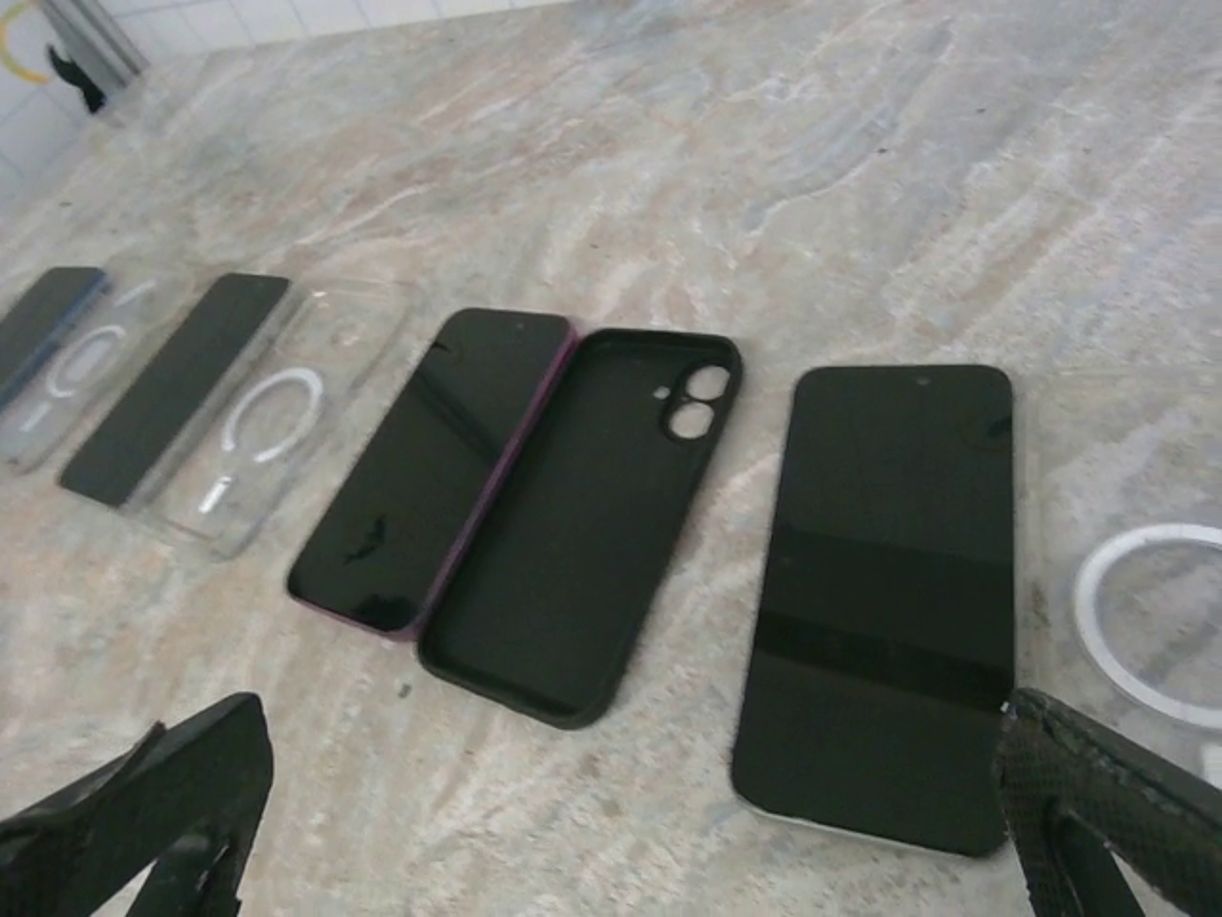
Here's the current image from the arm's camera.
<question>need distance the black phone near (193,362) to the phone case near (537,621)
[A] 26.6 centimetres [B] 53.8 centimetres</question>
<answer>[A] 26.6 centimetres</answer>
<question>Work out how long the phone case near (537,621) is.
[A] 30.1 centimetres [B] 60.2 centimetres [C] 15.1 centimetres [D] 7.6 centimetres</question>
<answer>[C] 15.1 centimetres</answer>
